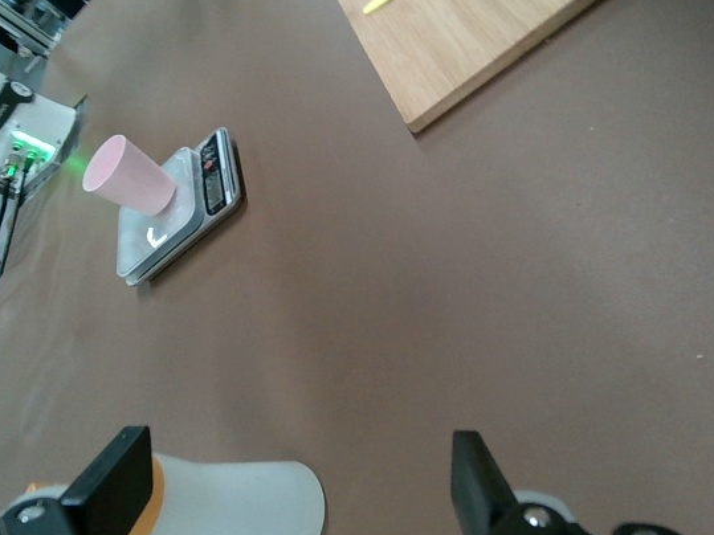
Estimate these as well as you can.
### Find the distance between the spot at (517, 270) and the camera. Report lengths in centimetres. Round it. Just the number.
37

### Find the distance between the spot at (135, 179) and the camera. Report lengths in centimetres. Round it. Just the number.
58

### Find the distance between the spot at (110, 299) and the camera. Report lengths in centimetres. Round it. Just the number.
69

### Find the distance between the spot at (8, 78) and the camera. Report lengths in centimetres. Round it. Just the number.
100

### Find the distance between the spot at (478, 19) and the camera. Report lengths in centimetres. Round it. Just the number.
47

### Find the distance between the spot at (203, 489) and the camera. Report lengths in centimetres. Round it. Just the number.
31

